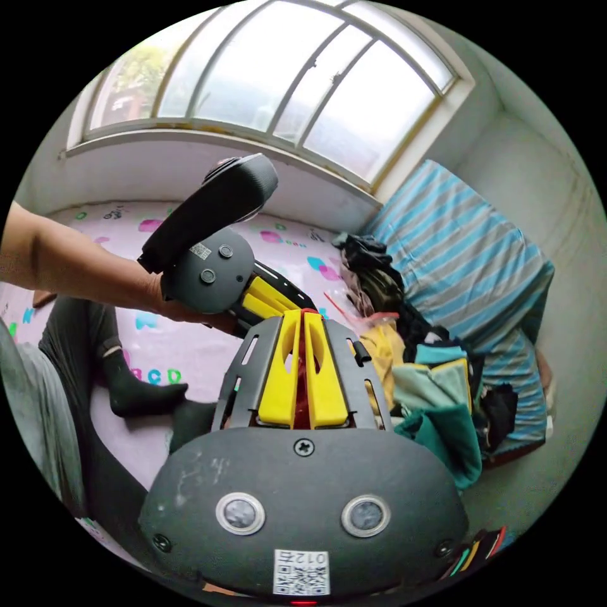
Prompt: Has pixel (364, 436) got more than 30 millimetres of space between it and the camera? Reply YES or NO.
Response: YES

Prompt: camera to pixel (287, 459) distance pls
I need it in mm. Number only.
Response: 40

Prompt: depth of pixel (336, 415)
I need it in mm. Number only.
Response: 59

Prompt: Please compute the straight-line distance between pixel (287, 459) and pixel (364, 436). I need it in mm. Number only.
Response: 25

